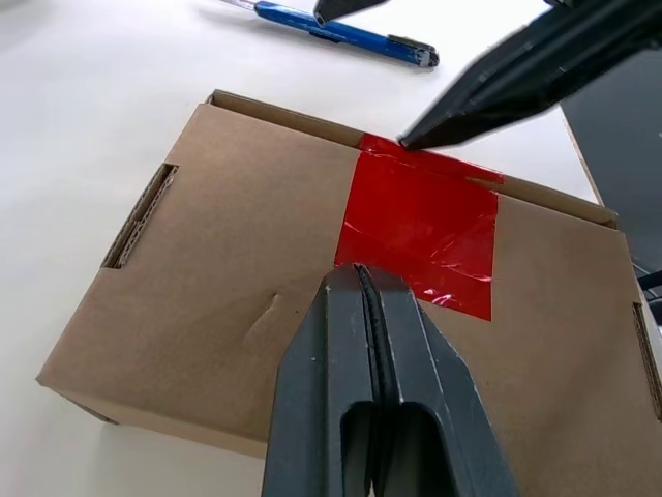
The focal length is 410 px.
the spot at [490, 239] z-depth: 12.1 centimeters
farther of the spot at [245, 106] and the spot at [440, 268]: the spot at [245, 106]
distance camera to the spot at [162, 389]: 8.4 centimeters
camera-nearest of the spot at [362, 324] and the spot at [314, 178]: the spot at [362, 324]
the spot at [440, 268]–the spot at [314, 178] distance: 4.4 centimeters
true distance the spot at [245, 106] to the spot at [291, 261]: 6.4 centimeters
estimated depth of the spot at [291, 261]: 10.5 centimeters
